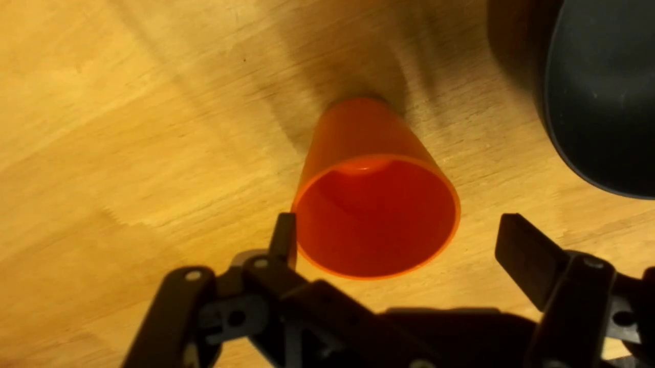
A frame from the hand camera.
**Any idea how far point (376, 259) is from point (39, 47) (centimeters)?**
21 cm.

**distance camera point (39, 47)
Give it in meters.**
0.20 m.

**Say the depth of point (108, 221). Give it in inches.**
11 in.

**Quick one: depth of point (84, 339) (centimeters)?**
37 cm.

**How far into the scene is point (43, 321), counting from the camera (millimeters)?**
351 mm.

